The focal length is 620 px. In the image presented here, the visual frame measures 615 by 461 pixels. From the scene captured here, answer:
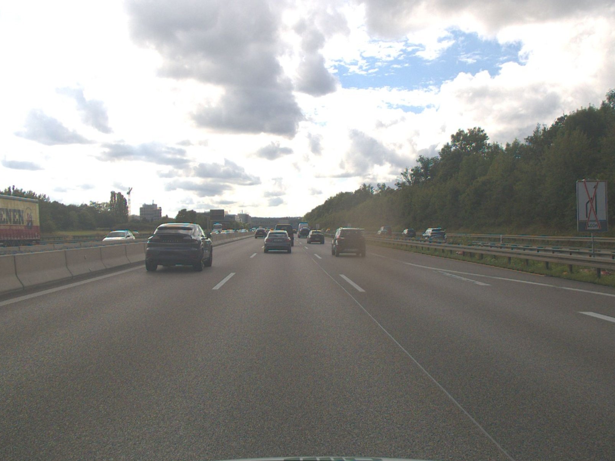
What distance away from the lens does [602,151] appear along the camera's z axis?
56316 millimetres

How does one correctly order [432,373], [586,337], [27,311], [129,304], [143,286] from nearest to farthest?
[432,373] → [586,337] → [27,311] → [129,304] → [143,286]

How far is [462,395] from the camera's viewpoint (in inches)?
228

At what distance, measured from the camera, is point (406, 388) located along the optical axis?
5963 mm

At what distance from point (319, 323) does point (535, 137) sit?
247 ft

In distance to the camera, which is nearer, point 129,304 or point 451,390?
point 451,390

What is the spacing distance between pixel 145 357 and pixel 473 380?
12.1 ft

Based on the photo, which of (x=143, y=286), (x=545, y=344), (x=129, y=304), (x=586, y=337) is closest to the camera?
(x=545, y=344)

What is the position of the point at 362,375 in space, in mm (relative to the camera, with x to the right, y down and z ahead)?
(571, 1428, 6442)

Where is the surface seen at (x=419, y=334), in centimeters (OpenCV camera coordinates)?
(166, 147, 921)

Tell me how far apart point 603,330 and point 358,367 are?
5.07 metres

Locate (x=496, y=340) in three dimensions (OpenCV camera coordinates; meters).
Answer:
(2.66, 1.48, 8.75)

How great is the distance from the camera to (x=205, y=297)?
13692 mm

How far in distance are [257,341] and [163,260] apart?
1210 centimetres

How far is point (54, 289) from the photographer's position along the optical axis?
1522 centimetres

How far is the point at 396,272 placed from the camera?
22.5 metres

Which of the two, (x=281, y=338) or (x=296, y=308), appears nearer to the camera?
(x=281, y=338)

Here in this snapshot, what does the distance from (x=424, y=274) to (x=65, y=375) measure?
16421 mm

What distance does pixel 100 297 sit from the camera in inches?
528

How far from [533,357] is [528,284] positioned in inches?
456

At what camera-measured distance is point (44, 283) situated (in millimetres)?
16132

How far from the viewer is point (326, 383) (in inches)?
242

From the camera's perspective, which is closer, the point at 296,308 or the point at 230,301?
the point at 296,308
